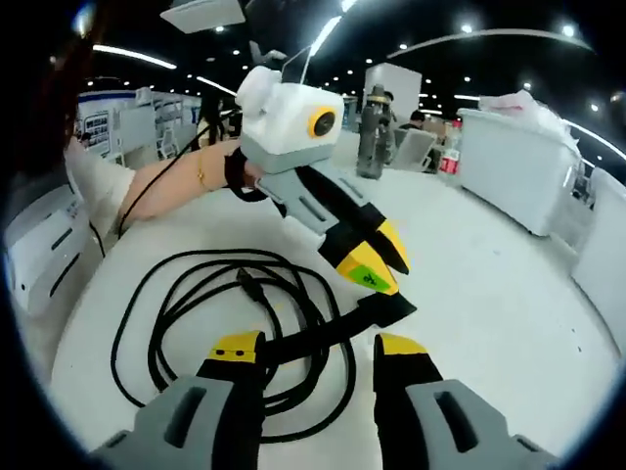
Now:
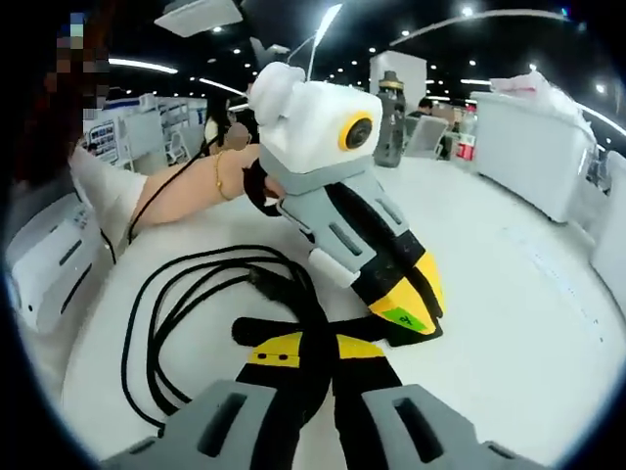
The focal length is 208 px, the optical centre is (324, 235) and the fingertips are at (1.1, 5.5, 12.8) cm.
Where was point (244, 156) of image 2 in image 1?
[227, 146]
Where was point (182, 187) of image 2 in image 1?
[169, 180]
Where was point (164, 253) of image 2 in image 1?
[153, 248]
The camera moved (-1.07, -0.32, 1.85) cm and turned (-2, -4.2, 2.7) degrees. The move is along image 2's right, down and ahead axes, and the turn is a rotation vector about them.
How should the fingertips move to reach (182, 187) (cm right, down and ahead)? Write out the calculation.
Same point in image 1: (169, 180)
Lens distortion: too large to triangulate
Depth by eye ≈ 21.7 cm
Right of the camera ≈ -18.3 cm
Down from the camera ≈ -6.1 cm
Offset = (right, down, depth) − fingertips = (-18.3, -6.1, 21.7) − (1.1, 5.5, 12.8) = (-19.4, -11.6, 8.9) cm
Between the fingers? no
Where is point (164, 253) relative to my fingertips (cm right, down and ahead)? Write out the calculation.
Same point in image 1: (153, 248)
Lens distortion: too large to triangulate
Depth by eye ≈ 19.5 cm
Right of the camera ≈ -19.2 cm
Down from the camera ≈ 2.2 cm
Offset = (right, down, depth) − fingertips = (-19.2, 2.2, 19.5) − (1.1, 5.5, 12.8) = (-20.3, -3.3, 6.7) cm
Between the fingers? no
